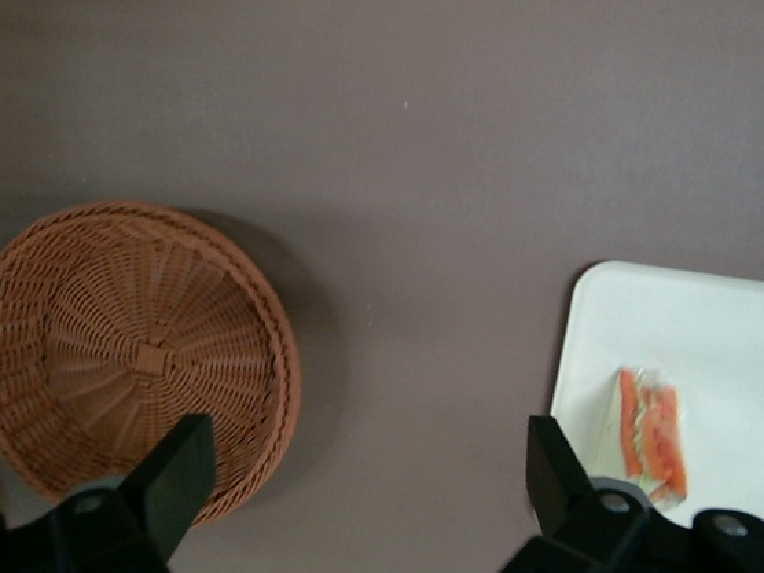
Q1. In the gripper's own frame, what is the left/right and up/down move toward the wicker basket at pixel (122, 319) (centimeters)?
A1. 25.1 to the left; 6.3 down

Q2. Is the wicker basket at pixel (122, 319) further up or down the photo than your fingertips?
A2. up

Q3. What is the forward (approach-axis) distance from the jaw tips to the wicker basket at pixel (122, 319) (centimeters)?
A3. 31.4

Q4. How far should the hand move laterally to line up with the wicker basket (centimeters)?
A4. 25.1 to the left

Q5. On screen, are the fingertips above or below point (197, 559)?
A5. above

